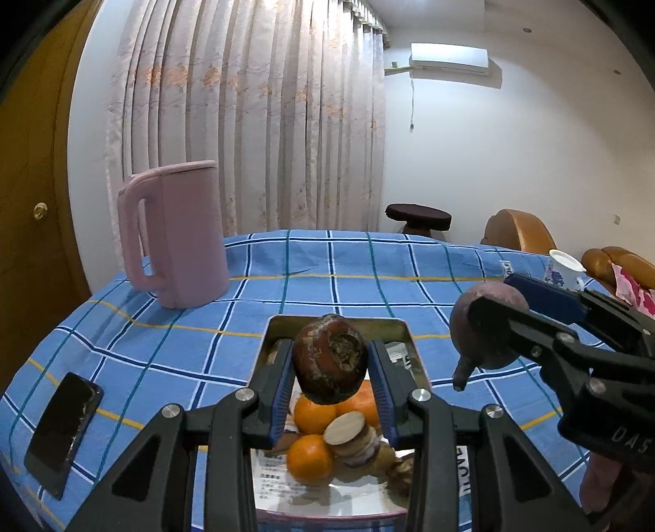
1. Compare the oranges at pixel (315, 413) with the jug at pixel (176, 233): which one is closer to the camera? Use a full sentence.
Comparing the oranges at pixel (315, 413) and the jug at pixel (176, 233), the smaller distance from the camera belongs to the oranges.
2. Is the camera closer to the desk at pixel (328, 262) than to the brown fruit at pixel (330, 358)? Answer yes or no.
no
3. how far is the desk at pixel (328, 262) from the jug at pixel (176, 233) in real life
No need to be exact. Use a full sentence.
The jug at pixel (176, 233) and the desk at pixel (328, 262) are 263 mm apart.
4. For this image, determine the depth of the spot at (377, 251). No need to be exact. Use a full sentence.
The camera is separated from the spot at (377, 251) by 464 mm.
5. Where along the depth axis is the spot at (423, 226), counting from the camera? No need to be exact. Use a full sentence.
The depth of the spot at (423, 226) is 2090 mm.
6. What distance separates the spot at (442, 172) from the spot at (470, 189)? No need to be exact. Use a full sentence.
Measured in 3D, the distance from the spot at (442, 172) to the spot at (470, 189) is 345 mm.
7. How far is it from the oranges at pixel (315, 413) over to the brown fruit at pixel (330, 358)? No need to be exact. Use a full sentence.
Taking depth into account, the oranges at pixel (315, 413) and the brown fruit at pixel (330, 358) are 98 mm apart.
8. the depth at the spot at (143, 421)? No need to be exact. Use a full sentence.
Measured from the camera, the spot at (143, 421) is 161 mm away.
